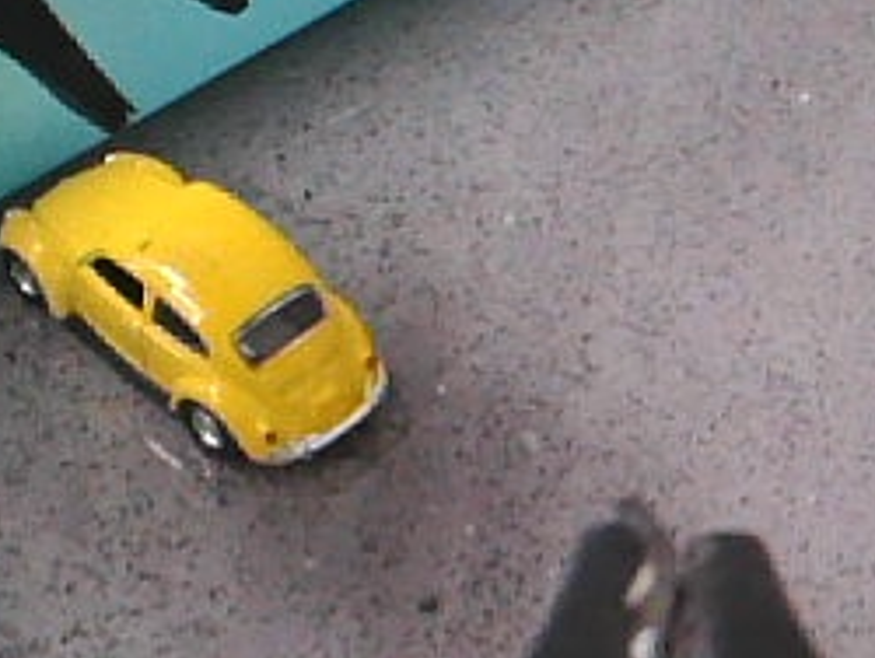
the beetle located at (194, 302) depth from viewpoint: 41 centimetres
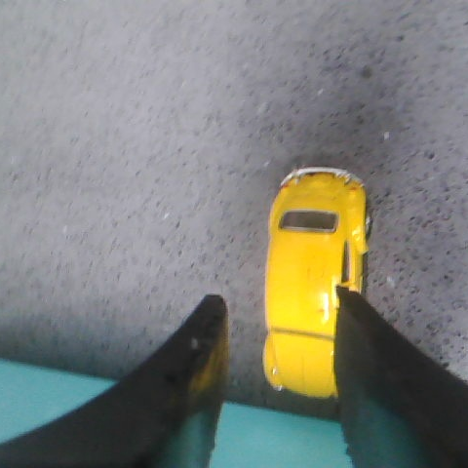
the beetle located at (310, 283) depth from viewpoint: 20 centimetres
